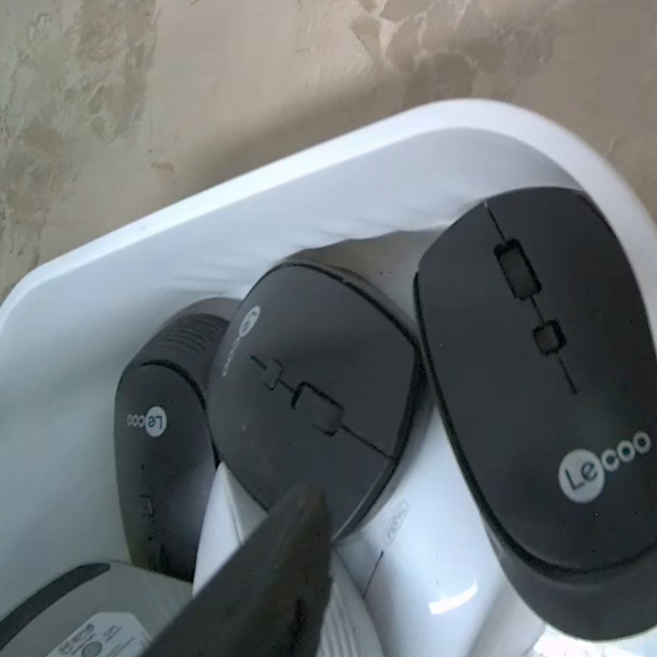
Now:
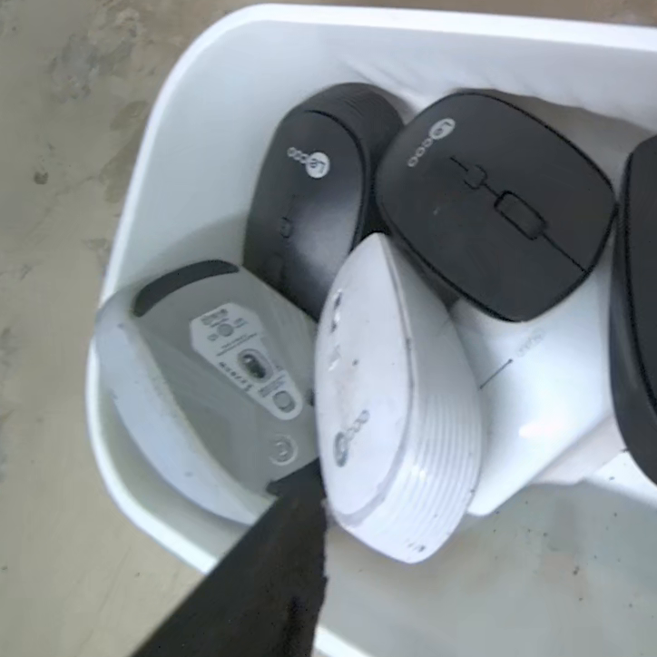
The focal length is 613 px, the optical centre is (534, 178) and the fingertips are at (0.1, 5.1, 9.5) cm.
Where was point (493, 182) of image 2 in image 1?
[288, 376]
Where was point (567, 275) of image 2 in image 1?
[375, 462]
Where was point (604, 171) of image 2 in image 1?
[394, 310]
